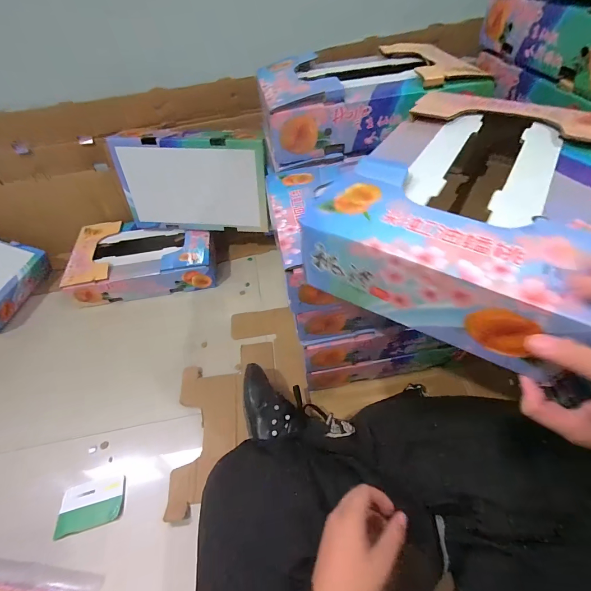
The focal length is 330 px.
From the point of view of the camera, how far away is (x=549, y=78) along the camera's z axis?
0.55 metres

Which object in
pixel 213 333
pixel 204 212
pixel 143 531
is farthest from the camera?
pixel 204 212

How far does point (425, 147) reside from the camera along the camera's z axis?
0.41 m

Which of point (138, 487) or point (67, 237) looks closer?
point (138, 487)

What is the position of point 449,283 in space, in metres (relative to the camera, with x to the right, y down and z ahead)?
(0.121, -0.010, 0.256)

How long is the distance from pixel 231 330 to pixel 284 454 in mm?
408

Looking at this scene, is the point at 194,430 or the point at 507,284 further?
the point at 194,430

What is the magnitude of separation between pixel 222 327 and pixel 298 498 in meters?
0.49

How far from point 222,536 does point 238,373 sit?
0.36m

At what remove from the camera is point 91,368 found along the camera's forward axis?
1.08 meters

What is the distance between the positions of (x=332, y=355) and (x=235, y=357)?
27.1cm

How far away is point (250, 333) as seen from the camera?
33.37 inches

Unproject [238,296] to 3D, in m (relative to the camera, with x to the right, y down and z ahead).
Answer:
(-0.165, 0.002, 0.936)

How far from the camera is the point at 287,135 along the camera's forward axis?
575 millimetres

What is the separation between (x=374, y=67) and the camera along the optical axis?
2.211 feet

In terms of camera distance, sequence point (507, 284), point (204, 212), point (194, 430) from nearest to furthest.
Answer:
1. point (507, 284)
2. point (194, 430)
3. point (204, 212)

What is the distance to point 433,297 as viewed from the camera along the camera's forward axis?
0.908 feet

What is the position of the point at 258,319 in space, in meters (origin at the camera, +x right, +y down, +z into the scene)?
(-0.100, 0.064, 0.872)

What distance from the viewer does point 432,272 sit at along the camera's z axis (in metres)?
0.26

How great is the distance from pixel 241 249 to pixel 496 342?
869mm

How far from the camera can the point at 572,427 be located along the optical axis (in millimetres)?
253

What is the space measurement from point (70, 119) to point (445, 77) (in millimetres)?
944
